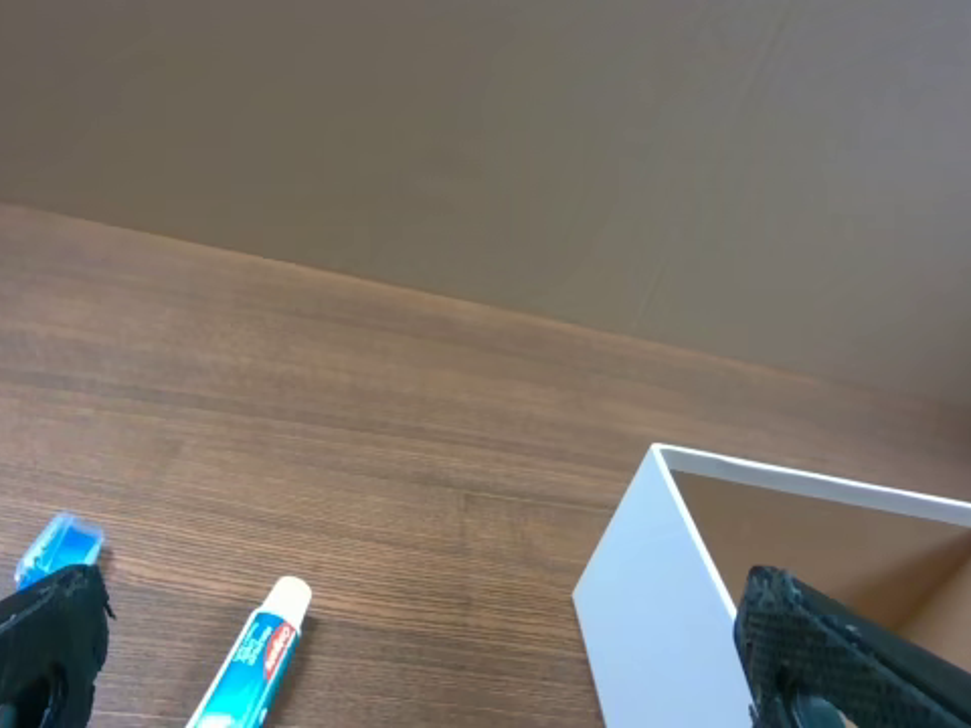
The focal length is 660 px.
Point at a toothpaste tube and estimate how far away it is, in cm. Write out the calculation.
Position in the image: (253, 658)
Edge pixels: (233, 647), (284, 676)
Apparent size = sqrt((284 - 233)^2 + (676 - 647)^2) = 59 px
Physical size ≈ 2.2 cm
Distance = focal length * physical size / apparent size = 660 * 2.2 / 59 = 24.6 cm
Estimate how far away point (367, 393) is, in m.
0.45
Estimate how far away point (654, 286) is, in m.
0.62
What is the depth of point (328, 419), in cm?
41.7
